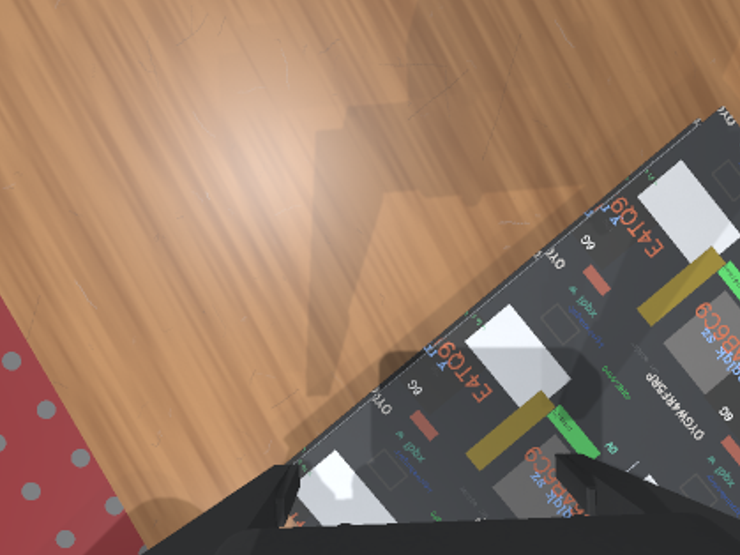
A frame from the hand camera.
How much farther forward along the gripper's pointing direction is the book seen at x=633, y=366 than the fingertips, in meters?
0.012
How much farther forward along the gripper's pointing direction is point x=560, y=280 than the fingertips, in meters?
0.012
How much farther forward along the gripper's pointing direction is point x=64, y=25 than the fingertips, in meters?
0.019
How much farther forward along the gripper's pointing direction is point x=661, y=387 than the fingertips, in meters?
0.013
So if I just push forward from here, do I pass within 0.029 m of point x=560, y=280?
no
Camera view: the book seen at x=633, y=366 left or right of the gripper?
right
